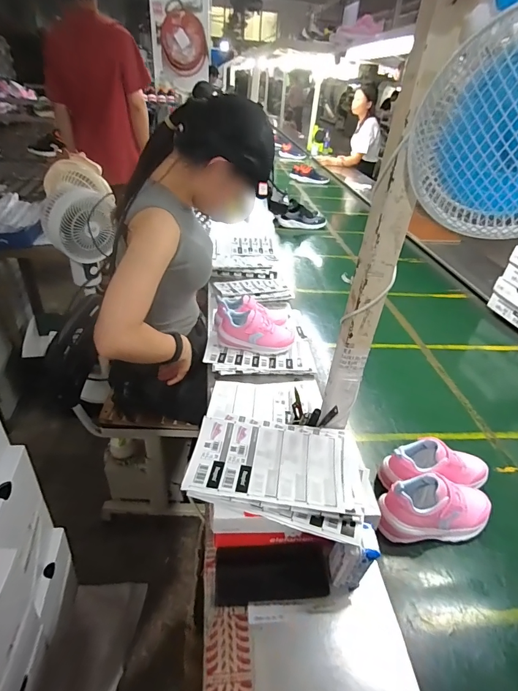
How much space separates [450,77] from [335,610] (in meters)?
0.67

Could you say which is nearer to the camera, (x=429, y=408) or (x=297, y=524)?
(x=297, y=524)

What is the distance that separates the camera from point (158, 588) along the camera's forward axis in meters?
1.26

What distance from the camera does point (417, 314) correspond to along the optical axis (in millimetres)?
1400

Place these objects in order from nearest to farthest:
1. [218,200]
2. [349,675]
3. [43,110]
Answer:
[349,675], [218,200], [43,110]

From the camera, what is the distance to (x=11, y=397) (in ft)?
5.25

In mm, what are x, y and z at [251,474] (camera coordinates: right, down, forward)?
(-12, 198, 580)

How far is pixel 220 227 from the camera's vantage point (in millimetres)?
1621

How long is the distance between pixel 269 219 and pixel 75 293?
43.99 inches

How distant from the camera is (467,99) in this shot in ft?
1.30

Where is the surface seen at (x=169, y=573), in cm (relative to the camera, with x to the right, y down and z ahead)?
(-29.9, 76.4, 126.9)

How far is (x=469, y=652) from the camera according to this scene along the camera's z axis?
0.53m

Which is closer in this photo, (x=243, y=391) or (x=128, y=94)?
(x=243, y=391)

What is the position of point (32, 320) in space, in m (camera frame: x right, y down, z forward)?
(-1.028, -0.116, 1.716)

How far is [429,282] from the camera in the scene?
5.857 feet

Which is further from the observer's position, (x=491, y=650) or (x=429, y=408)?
(x=429, y=408)

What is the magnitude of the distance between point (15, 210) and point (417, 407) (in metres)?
1.49

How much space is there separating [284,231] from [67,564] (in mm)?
1658

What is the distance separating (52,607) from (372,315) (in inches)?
31.56

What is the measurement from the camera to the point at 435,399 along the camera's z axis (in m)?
0.93

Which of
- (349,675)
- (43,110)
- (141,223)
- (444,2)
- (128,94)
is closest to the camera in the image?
(444,2)

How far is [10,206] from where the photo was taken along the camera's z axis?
1.37m

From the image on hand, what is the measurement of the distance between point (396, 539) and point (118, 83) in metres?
2.22
